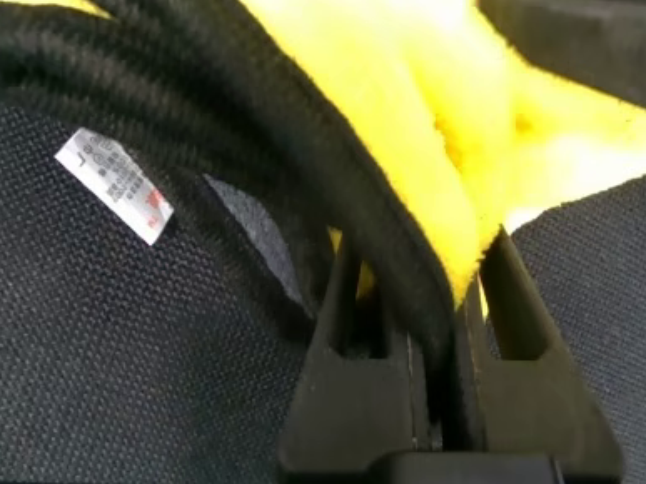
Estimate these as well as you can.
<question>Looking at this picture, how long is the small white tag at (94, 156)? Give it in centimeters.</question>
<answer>2.3 centimeters</answer>
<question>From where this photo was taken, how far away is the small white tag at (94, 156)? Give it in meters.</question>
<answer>0.104 meters</answer>
